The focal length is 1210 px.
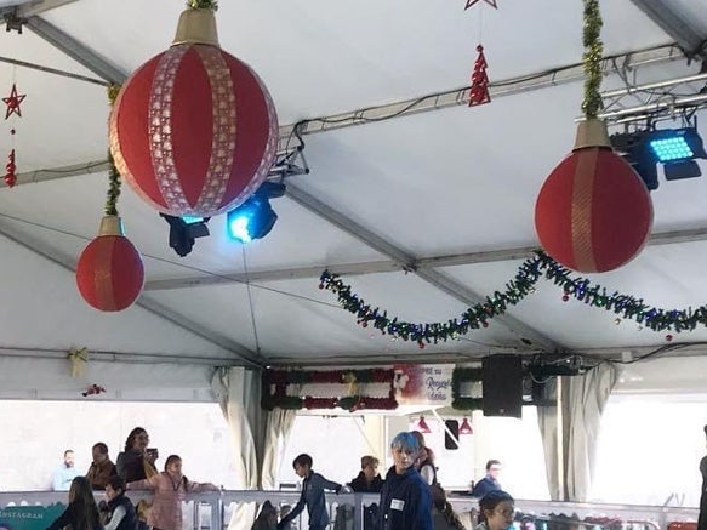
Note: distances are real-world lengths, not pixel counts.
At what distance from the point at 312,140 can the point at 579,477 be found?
196 inches

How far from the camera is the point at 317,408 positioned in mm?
14634

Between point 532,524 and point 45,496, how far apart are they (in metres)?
4.11

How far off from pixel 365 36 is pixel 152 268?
587 cm

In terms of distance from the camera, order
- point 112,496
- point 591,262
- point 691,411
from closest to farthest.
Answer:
1. point 591,262
2. point 112,496
3. point 691,411

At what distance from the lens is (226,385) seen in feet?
49.3

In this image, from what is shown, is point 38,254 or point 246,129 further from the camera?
point 38,254

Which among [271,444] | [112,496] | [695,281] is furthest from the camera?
[271,444]

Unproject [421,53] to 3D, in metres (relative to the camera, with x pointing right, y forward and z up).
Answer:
(0.45, 8.06, 1.40)

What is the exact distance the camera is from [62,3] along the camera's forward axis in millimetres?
8479

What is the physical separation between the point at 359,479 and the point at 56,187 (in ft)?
13.3

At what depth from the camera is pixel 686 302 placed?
34.7 ft

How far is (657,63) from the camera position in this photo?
7413 millimetres

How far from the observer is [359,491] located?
11.4m

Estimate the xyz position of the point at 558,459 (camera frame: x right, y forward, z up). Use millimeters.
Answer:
(2142, 12592, -2029)

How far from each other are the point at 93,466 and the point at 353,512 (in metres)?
2.44

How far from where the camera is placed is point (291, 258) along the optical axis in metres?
12.1

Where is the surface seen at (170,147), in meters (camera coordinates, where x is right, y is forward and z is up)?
(-0.44, 2.91, 0.28)

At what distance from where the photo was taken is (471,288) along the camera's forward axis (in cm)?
1154

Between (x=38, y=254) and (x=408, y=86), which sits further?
(x=38, y=254)

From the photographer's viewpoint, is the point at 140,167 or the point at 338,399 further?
the point at 338,399

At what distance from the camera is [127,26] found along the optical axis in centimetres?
857

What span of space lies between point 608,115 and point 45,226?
710 centimetres
